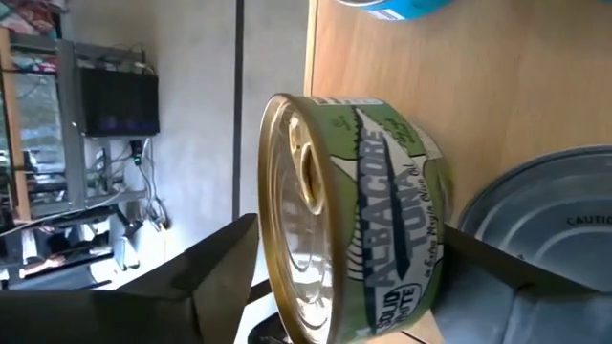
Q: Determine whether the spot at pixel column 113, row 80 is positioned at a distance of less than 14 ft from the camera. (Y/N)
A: Y
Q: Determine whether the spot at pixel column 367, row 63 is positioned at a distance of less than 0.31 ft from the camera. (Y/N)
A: N
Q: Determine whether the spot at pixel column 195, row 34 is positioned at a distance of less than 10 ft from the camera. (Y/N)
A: Y
